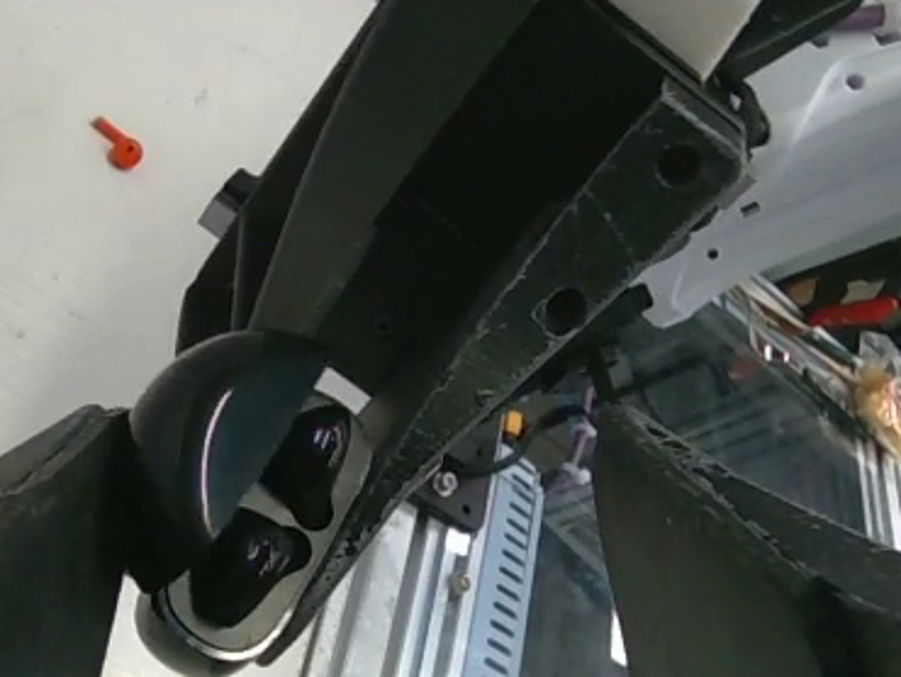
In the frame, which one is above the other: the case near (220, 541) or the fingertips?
The fingertips.
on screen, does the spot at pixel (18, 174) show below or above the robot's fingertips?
Above.
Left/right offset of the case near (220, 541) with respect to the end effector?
1.9 centimetres to the left.
